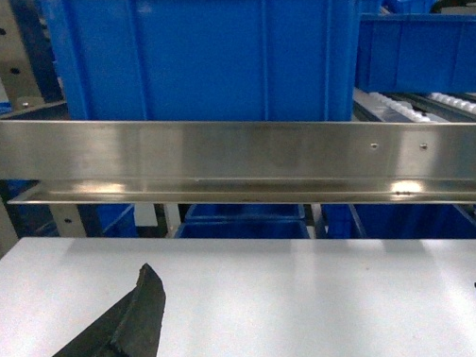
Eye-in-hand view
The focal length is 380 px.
Prompt: Homework: in the wrist camera image, how far above or below the gripper axis is the large deep blue crate @ (156, 42) (mm)? A rough figure will do.
Response: up 12

Prompt: What forward distance along the tool axis separates the fingertips from the large deep blue crate @ (156, 42) (mm)? A rough figure will do. Number only.
Response: 350

Prompt: How far to the side of the end effector does the large deep blue crate @ (156, 42) lie (mm)? A rough figure will do.
Response: left 146

